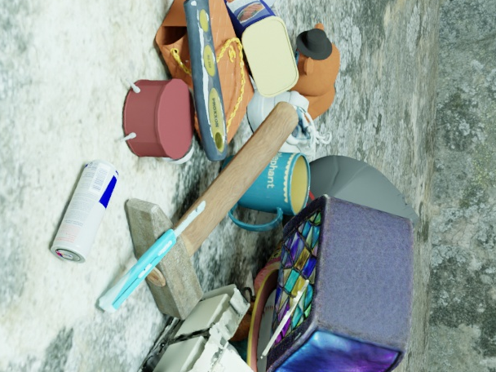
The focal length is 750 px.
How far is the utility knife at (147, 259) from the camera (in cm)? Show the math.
Opposite edges: (205, 204), (101, 309)
True span across the view ≈ 14.9 cm
Span in pixels = √((205 - 101)² + (309 - 204)²) = 148 px
Depth = focal length · true span / span in pixels = 750 · 14.9 / 148 = 75.5 cm
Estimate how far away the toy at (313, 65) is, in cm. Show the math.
Opposite edges: (319, 23), (313, 119)
True span across the view ≈ 15.3 cm
Span in pixels = √((319 - 313)² + (119 - 23)²) = 96 px
Depth = focal length · true span / span in pixels = 750 · 15.3 / 96 = 119.5 cm
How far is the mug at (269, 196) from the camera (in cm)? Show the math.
Opposite edges: (303, 154), (242, 228)
True span across the view ≈ 12.6 cm
Span in pixels = √((303 - 242)² + (228 - 154)²) = 96 px
Depth = focal length · true span / span in pixels = 750 · 12.6 / 96 = 98.4 cm
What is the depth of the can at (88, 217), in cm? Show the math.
Opposite edges: (105, 161), (65, 260)
True span across the view ≈ 9.6 cm
Span in pixels = √((105 - 65)² + (260 - 161)²) = 107 px
Depth = focal length · true span / span in pixels = 750 · 9.6 / 107 = 67.3 cm
